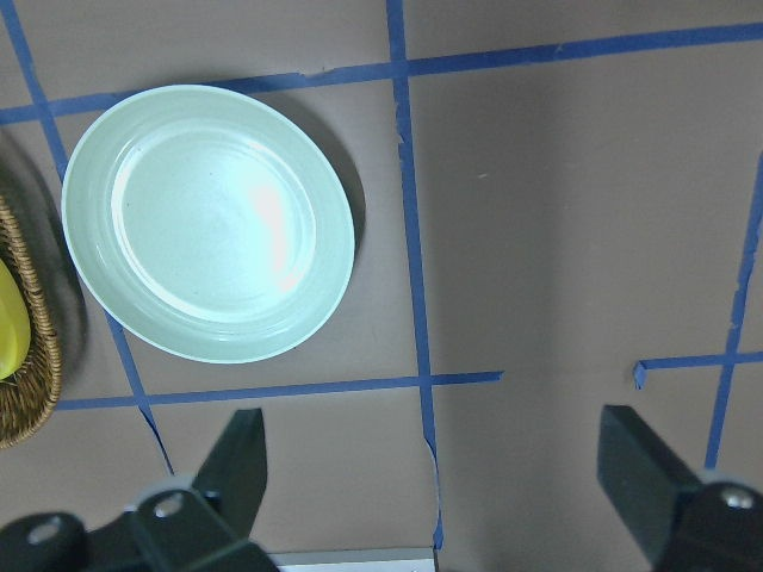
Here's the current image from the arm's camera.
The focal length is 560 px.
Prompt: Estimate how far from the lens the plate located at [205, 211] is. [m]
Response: 0.386 metres.

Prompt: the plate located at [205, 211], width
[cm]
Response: 19.4 centimetres.

